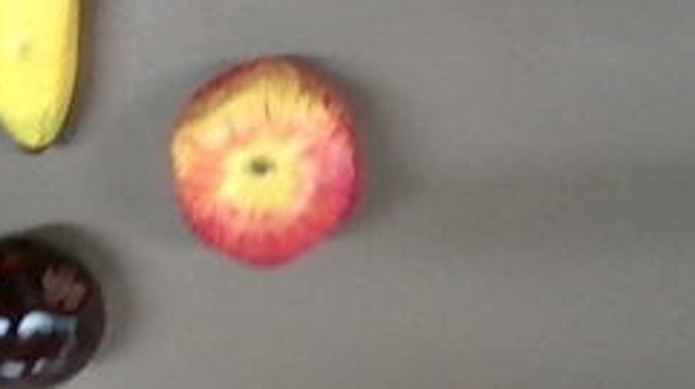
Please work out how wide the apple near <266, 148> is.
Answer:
2.5 inches
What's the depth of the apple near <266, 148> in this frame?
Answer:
15.1 inches
